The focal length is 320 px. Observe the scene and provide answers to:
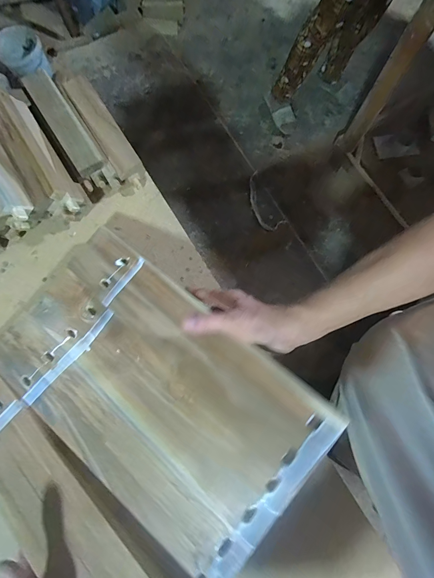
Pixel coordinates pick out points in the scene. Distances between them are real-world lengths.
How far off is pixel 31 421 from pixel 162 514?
0.212 meters

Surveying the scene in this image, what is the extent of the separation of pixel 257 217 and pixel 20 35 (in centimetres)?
142.2

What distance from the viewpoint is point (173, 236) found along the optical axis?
56.5 centimetres

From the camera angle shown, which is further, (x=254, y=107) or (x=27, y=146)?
(x=254, y=107)

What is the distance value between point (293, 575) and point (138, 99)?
1810 mm

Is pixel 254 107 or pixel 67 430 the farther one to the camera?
pixel 254 107

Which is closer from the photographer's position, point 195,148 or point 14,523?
point 14,523

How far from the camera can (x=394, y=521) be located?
0.251 metres

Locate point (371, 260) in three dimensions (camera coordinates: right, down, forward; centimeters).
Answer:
(17.6, -3.2, 35.8)

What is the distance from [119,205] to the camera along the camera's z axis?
578 millimetres

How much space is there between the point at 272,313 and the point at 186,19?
199.0 centimetres

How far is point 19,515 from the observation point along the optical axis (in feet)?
1.234

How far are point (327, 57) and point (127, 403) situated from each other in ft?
5.748

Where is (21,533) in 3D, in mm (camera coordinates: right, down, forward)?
(-226, 283, 365)

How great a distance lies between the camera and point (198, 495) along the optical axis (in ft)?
1.257

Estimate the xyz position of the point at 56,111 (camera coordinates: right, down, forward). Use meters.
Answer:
(-0.269, -0.298, 0.528)

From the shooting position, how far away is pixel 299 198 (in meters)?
1.493

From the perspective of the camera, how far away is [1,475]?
0.399 meters

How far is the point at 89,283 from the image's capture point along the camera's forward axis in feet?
1.593

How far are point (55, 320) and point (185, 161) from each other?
124.2 centimetres

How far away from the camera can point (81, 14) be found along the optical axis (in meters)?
1.707

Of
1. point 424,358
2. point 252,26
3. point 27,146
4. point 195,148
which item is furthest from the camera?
point 252,26

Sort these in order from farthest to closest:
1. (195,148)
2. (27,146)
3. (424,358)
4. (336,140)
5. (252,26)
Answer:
(252,26) → (195,148) → (336,140) → (27,146) → (424,358)
